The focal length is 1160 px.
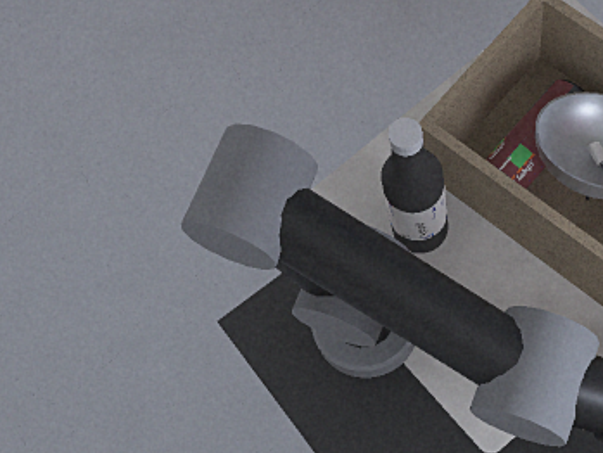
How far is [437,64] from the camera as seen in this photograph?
7.333 feet

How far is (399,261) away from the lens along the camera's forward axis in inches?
36.53

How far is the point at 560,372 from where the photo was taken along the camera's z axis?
3.003 ft

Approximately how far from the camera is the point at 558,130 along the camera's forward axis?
118.9 cm

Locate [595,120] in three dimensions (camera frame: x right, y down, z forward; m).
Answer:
(0.309, -0.112, 1.199)

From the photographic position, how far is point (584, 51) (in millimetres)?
1192

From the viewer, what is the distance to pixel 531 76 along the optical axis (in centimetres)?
127.3

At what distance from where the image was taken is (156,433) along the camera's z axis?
205.5cm

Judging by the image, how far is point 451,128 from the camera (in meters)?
1.20

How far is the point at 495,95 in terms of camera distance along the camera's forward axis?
1241 millimetres

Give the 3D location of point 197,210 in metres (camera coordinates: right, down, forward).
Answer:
(-0.081, -0.013, 0.916)
